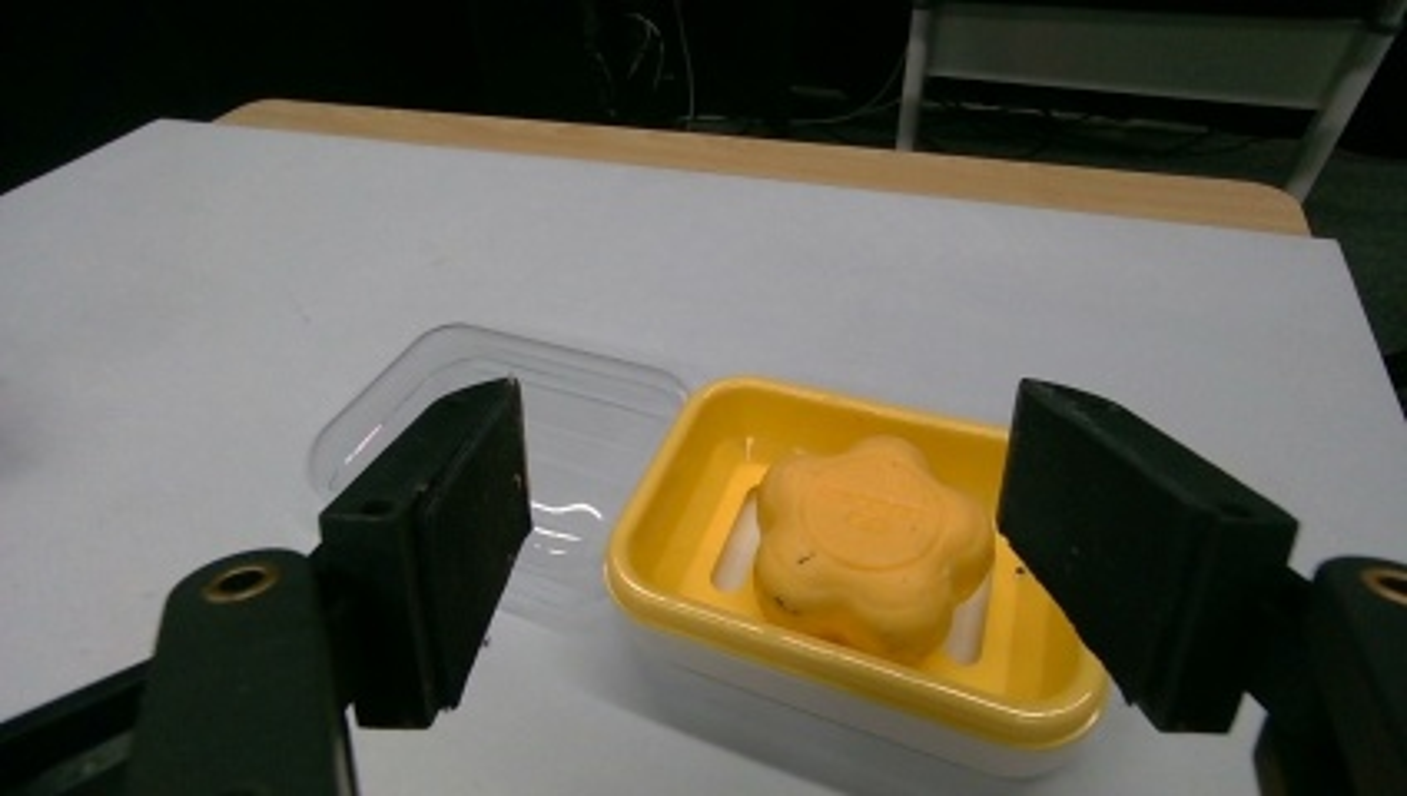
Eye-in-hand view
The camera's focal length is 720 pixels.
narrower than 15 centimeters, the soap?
yes
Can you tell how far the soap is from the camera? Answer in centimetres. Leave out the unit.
18.3
